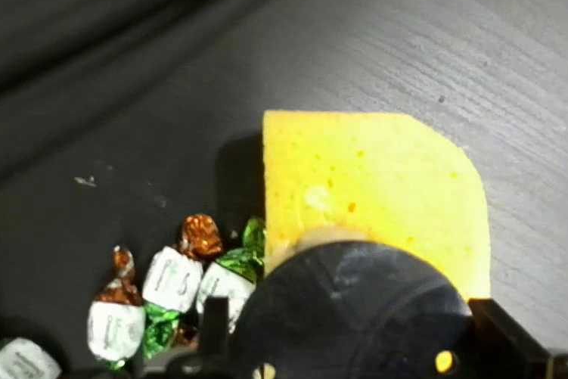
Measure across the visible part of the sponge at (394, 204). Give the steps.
True span ≈ 6.7 cm
Opposite edges: (266, 201), (486, 207)
Span in pixels = √((486 - 266)² + (207 - 201)²) = 220 px
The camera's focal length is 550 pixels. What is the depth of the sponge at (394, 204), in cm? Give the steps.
Depth = focal length × true span / span in pixels = 550 × 6.7 / 220 = 16.8 cm
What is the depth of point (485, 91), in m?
0.231
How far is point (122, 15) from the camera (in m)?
0.215
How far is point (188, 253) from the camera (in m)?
0.219
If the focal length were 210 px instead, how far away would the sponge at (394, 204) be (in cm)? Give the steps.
Depth = focal length × true span / span in pixels = 210 × 6.7 / 220 = 6.4 cm
